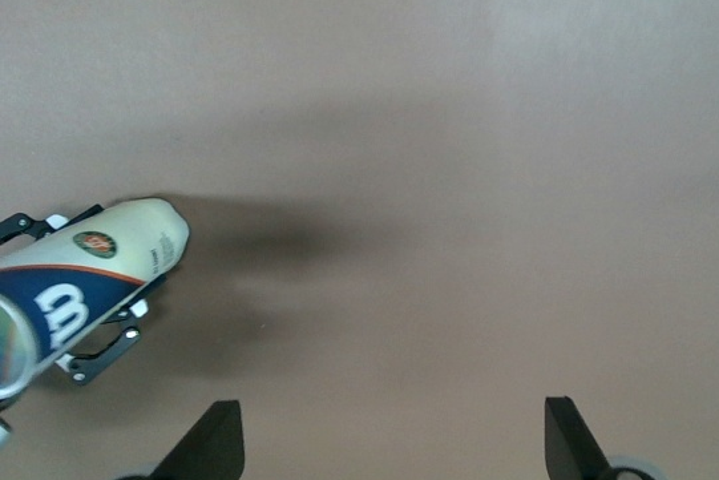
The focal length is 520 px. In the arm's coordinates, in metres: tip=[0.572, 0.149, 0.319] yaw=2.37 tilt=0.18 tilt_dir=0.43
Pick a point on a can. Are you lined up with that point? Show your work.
Can: at (63, 283)
Where the gripper would land: (436, 187)
Gap right in the image ≈ -0.229 m
Gap up in the image ≈ -0.024 m
Image right, in the arm's axes = (cos(yaw), sin(yaw)) = (cos(2.37), sin(2.37)) = (-0.717, 0.697)
Image up, in the arm's axes = (-sin(yaw), cos(yaw)) = (-0.697, -0.717)
Move = gap right × image right + gap up × image up = -0.229 × (-0.717, 0.697) + (-0.024) × (-0.697, -0.717) = (0.181, -0.142) m
New position = tip + move = (0.572, 0.149) + (0.181, -0.142) = (0.753, 0.007) m
Distance to move = √(0.181² + (-0.142)²) = 0.230 m
Lined up (within 0.02 m)? 0.230 ≥ 0.02, so no
